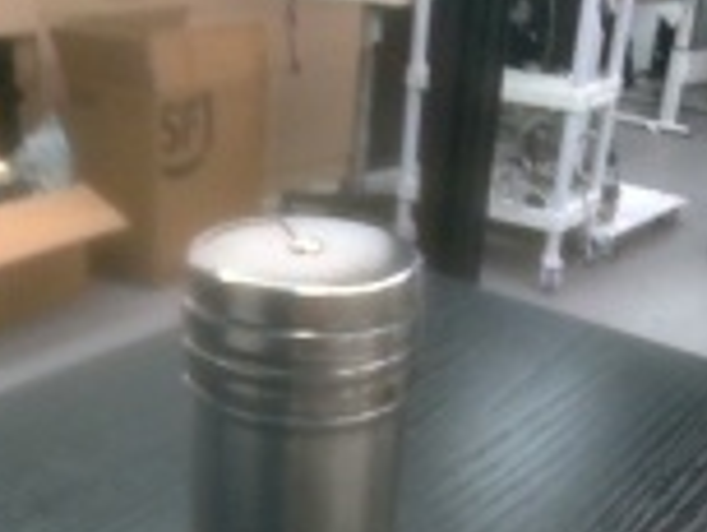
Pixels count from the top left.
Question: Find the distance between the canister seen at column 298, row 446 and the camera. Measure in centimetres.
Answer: 16 cm

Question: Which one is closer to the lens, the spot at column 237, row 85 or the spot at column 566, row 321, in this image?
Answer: the spot at column 566, row 321

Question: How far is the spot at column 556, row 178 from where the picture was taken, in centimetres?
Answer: 288 cm

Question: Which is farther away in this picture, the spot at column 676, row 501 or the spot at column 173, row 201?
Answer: the spot at column 173, row 201

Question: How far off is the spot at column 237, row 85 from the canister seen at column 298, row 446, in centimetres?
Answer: 267 cm

